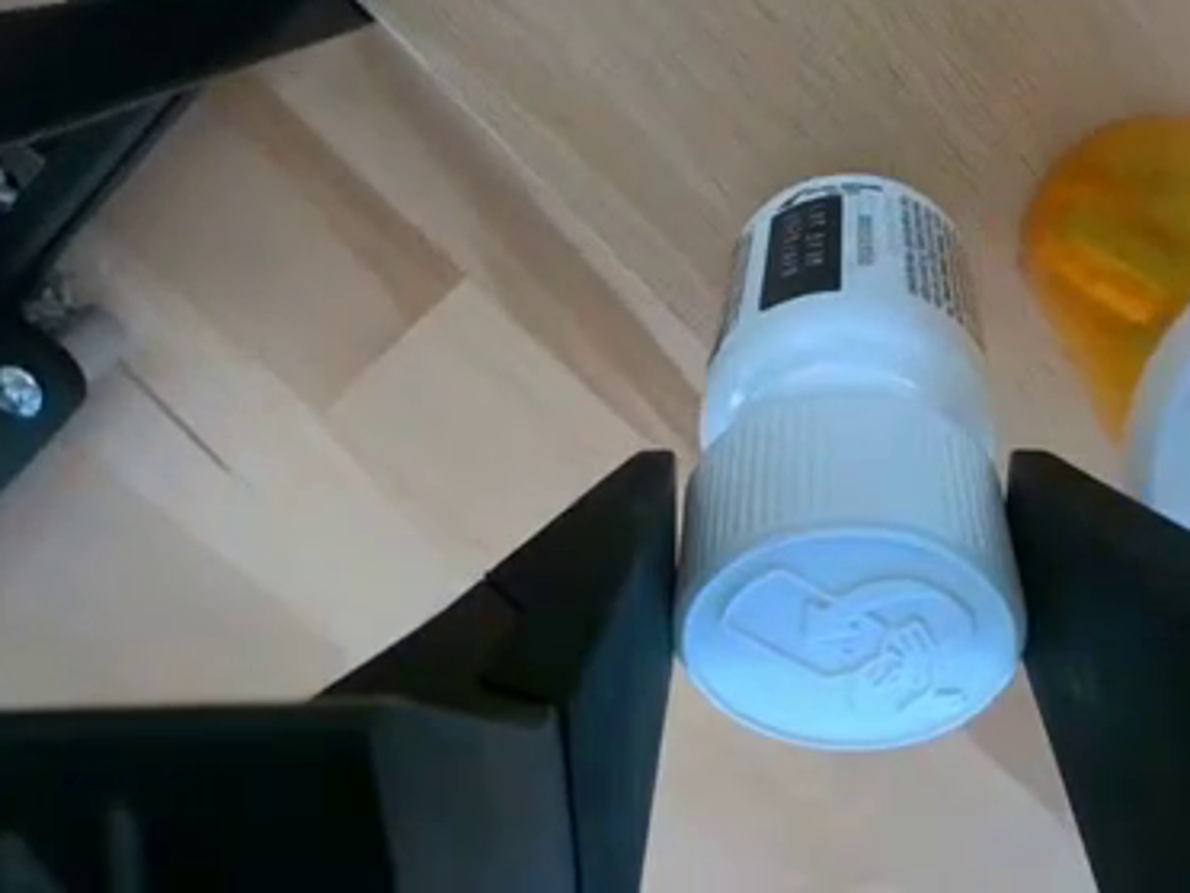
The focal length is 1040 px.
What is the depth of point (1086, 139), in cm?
14.5
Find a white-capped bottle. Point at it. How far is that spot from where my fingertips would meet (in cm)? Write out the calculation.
Where the fingertips would meet: pixel (837, 506), depth ≈ 11.0 cm
White-capped bottle: pixel (846, 510), depth ≈ 9.2 cm
Ahead = object depth - fingertip depth = 9.2 - 11.0 = -1.8 cm
Right of the fingertips ≈ -0.1 cm
Down from the fingertips ≈ -0.3 cm
Straight-line distance = sqrt(ahead^2 + right^2 + down^2) = sqrt((-1.8)^2 + (-0.1)^2 + (-0.3)^2) = 1.8 cm
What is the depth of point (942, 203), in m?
0.150
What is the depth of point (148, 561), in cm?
24.4
